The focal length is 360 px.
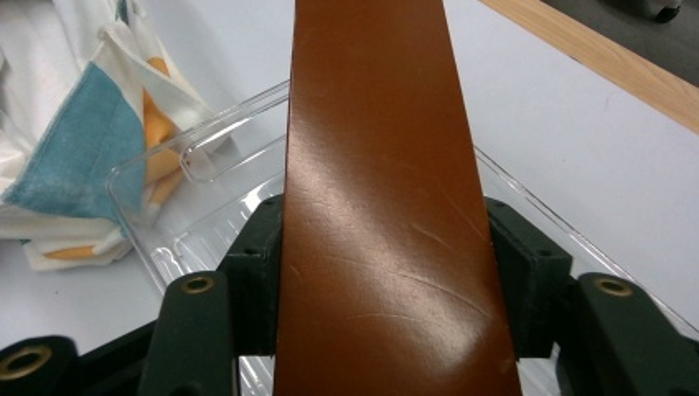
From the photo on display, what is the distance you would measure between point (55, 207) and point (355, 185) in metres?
0.15

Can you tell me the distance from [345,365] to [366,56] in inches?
3.36

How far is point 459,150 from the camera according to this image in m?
0.09

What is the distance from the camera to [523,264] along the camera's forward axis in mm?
71

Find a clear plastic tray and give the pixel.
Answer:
(180,215)

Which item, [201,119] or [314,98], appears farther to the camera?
[201,119]

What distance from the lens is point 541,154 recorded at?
0.901 feet

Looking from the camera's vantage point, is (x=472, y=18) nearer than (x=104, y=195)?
No

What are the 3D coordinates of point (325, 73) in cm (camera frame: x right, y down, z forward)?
(-0.7, -3.6, 10.3)

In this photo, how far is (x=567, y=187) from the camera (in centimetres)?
26.0

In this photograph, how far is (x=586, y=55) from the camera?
0.36 m

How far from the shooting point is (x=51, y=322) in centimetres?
20.1

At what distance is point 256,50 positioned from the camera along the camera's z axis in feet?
1.05

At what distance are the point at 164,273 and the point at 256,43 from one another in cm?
21.7

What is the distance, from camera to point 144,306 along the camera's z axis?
208 millimetres

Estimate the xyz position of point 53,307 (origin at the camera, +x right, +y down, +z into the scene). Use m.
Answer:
(-0.171, 0.064, 0.205)

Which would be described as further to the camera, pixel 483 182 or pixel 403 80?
pixel 483 182

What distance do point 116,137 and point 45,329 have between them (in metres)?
0.12

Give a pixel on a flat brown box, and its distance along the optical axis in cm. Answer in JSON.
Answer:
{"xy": [379, 198], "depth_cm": 8.6}
